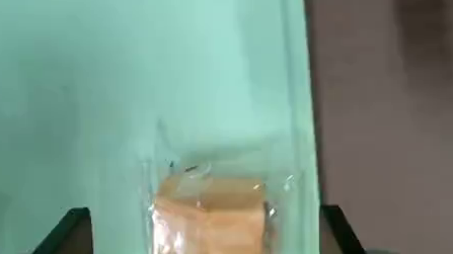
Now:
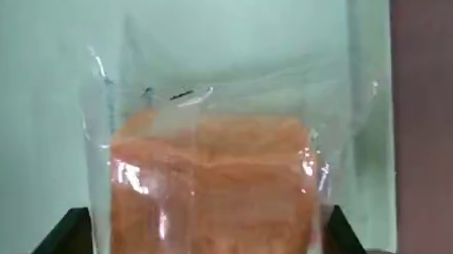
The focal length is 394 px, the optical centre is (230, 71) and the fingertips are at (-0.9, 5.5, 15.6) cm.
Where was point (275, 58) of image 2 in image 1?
[247, 142]
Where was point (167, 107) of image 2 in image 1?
[184, 178]
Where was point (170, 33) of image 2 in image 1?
[185, 129]
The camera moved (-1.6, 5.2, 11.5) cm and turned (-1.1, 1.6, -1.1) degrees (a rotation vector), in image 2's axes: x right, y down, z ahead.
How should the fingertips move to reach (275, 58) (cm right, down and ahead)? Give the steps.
In image 1: (247, 142)
Lens distortion: small
Corrected for the turn = (247, 142) rotated by (1.1, -1.6, 1.1) degrees = (235, 134)
Shift in y = 134 - 58 = 76 px
Pixels from centre = 134 - 71 = 63 px
Depth = (focal length × move down - pixels from centre × move ahead) / shift = (394 × 5.2 - 63 × 11.5) / 76 = (2048.8 - 724.5) / 76 = 1324.3 / 76 = 17.4 cm
Right of the camera = (x - centre x) × depth / focal length = (275 - 230) × 17.4 / 394 = 2.0 cm
Down from the camera = (y - centre y) × depth / focal length = (58 - 71) × 17.4 / 394 = -0.6 cm
Offset = (right, down, depth) - fingertips = (2.0, -0.6, 17.4) - (-0.9, 5.5, 15.6) = (2.9, -6.1, 1.8) cm
Would the fingertips close on that exact spot? no
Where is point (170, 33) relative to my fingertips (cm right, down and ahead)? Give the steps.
In image 1: (185, 129)
Lens distortion: small
Corrected for the turn = (185, 129) rotated by (1.1, -1.6, 1.1) degrees = (173, 121)
Shift in y = 121 - 33 = 88 px
Pixels from centre = 121 - 71 = 50 px
Depth = (focal length × move down - pixels from centre × move ahead) / shift = (394 × 5.2 - 50 × 11.5) / 88 = (2048.8 - 575) / 88 = 1473.8 / 88 = 16.7 cm
Right of the camera = (x - centre x) × depth / focal length = (170 - 230) × 16.7 / 394 = -2.5 cm
Down from the camera = (y - centre y) × depth / focal length = (33 - 71) × 16.7 / 394 = -1.6 cm
Offset = (right, down, depth) - fingertips = (-2.5, -1.6, 16.7) - (-0.9, 5.5, 15.6) = (-1.6, -7.1, 1.1) cm
Would the fingertips close on that exact spot? no
